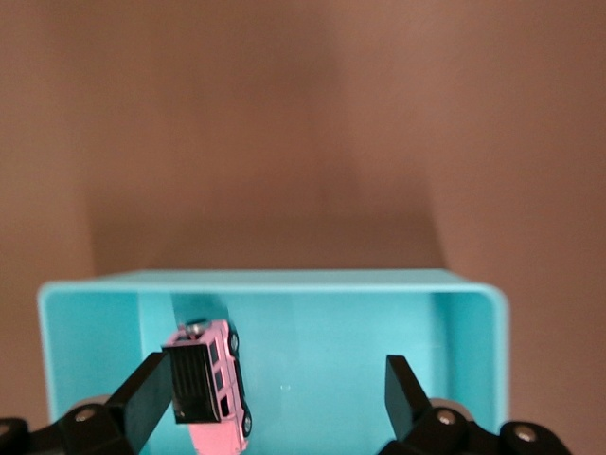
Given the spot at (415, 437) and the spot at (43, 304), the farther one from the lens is the spot at (43, 304).
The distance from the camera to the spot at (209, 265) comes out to 357 millimeters.
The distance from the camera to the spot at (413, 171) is 314 millimeters.
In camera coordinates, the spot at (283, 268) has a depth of 343 millimeters.
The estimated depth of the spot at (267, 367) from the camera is 352 millimeters.
